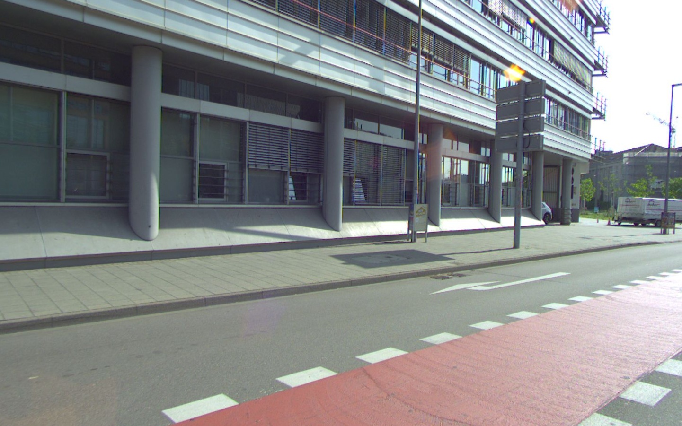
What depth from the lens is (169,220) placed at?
10418mm

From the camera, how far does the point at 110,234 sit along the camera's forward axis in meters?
9.22

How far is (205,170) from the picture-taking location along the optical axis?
45.1ft

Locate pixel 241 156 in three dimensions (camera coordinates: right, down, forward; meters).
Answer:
(-2.70, -1.49, 12.61)

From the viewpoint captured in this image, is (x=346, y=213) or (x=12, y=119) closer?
(x=12, y=119)

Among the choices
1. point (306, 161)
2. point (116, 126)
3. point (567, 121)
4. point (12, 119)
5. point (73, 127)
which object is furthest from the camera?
point (567, 121)

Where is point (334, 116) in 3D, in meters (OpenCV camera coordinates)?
(-0.19, -2.80, 14.01)

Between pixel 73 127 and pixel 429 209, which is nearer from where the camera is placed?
pixel 73 127

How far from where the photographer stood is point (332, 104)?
1401cm

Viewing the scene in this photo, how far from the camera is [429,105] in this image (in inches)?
662

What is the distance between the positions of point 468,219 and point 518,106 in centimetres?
621

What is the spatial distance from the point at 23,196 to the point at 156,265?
111 inches

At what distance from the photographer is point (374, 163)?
1672 centimetres

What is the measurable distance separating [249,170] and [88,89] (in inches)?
178

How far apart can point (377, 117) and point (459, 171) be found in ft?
21.9

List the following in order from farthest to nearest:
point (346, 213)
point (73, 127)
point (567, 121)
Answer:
point (567, 121)
point (346, 213)
point (73, 127)

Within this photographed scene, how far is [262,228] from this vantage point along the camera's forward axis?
39.8 ft

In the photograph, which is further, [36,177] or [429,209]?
[429,209]

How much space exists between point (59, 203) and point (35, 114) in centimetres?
177

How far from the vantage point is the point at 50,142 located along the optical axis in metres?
9.16

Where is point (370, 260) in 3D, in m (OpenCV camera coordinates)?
(0.70, 1.08, 11.24)

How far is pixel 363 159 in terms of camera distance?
54.6ft

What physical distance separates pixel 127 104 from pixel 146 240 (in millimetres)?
3009
